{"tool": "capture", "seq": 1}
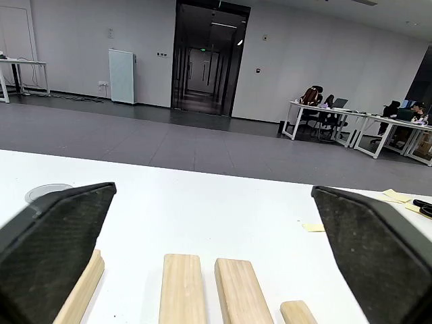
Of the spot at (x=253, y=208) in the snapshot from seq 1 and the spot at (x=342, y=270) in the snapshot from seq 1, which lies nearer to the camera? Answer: The spot at (x=342, y=270) in the snapshot from seq 1.
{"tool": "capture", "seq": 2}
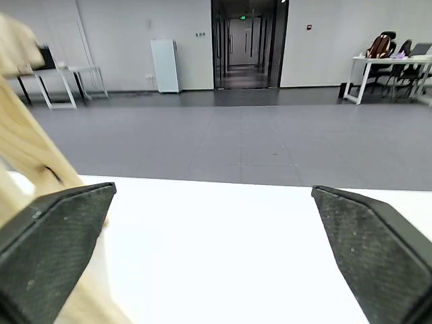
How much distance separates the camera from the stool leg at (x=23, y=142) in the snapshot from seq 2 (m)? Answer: 0.189 m.
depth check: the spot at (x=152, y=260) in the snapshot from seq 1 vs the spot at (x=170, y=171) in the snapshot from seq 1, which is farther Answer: The spot at (x=170, y=171) in the snapshot from seq 1.
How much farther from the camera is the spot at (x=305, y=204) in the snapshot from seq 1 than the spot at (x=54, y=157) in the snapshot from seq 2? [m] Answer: 0.176 m.
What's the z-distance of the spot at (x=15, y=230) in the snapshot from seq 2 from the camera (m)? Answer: 0.053 m.
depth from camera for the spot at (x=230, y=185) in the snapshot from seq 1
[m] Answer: 0.406 m.
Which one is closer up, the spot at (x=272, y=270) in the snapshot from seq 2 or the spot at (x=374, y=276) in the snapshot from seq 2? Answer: The spot at (x=374, y=276) in the snapshot from seq 2.
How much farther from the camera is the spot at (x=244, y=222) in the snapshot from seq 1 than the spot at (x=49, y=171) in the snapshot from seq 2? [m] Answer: 0.092 m.
